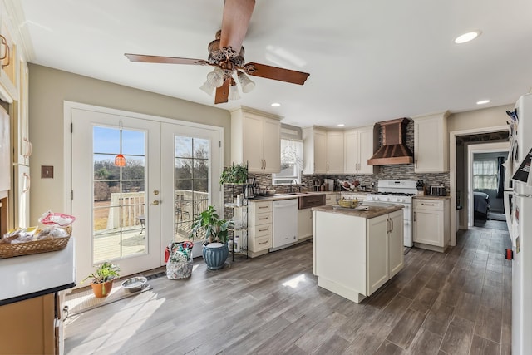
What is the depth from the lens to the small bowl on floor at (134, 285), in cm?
263.5
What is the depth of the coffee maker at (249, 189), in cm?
404.3
